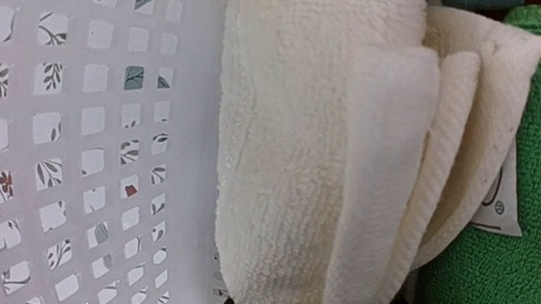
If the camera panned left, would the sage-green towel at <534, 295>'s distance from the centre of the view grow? yes
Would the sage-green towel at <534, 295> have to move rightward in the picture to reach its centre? no
